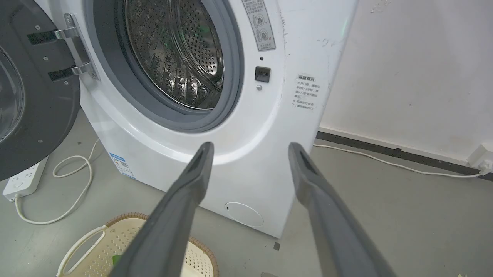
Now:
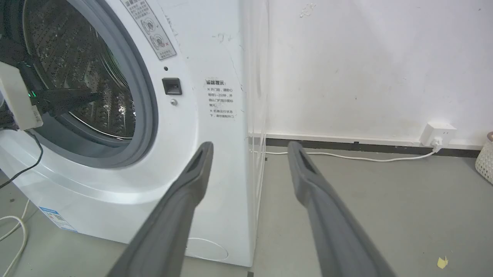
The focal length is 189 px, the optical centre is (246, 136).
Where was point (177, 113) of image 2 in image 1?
[259, 97]
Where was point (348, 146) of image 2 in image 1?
[389, 151]
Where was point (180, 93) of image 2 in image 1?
[267, 81]
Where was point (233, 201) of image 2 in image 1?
[285, 179]
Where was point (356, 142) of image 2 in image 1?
[398, 149]
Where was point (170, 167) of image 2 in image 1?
[235, 140]
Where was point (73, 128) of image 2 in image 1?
[152, 92]
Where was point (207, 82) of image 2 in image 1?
[299, 77]
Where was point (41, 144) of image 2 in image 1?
[126, 100]
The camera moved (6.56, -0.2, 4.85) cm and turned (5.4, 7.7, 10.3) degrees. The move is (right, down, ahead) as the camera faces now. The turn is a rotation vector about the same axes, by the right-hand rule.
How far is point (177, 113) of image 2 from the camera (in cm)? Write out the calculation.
Match in image 1: (259, 97)
Lens distortion: small
With the camera's turn undone = (259, 97) rotated by (-5.4, -7.7, -10.3) degrees = (228, 116)
Disparity in x = 228 - 177 = 51 px
Pixels from centre = 228 - 246 = -18 px
Depth = (focal length * move right - pixels from centre * move ahead) / disparity = (189 * 6.56 - (-18) * 4.85) / 51 = (1239.84 - (-87.3)) / 51 = 1327.14 / 51 = 26.0 cm
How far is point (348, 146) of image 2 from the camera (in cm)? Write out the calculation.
Match in image 1: (389, 151)
Lens distortion: small
With the camera's turn undone = (389, 151) rotated by (-5.4, -7.7, -10.3) degrees = (355, 145)
Disparity in x = 355 - 348 = 7 px, too small to triangulate
Estimated depth: about 82.1 cm
